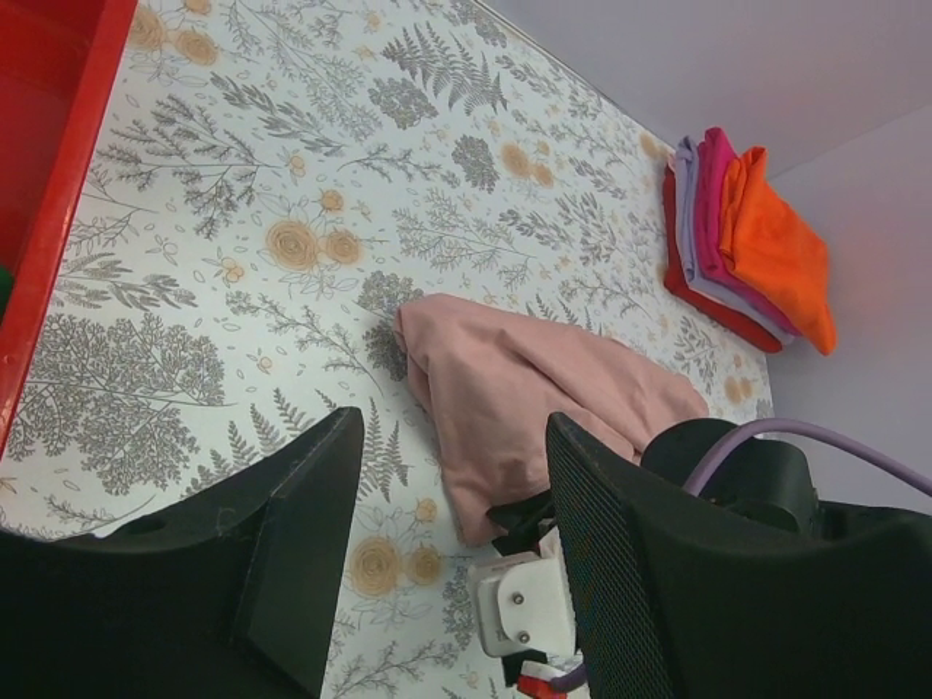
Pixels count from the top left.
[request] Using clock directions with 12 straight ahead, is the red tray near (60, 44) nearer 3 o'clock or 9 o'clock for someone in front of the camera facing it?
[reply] 3 o'clock.
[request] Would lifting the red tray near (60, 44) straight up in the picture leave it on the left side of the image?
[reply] Yes.
